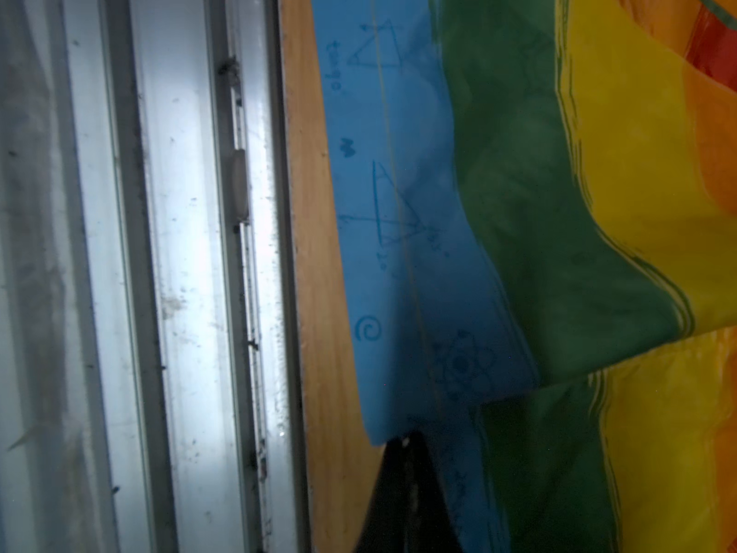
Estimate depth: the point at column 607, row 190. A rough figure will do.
approximately 11 centimetres
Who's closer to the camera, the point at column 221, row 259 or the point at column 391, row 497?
the point at column 391, row 497
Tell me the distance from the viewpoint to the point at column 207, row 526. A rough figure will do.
approximately 11 centimetres
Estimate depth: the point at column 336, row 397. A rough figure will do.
approximately 11 centimetres
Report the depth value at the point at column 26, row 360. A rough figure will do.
approximately 11 centimetres
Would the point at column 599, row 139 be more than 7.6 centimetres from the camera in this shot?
yes
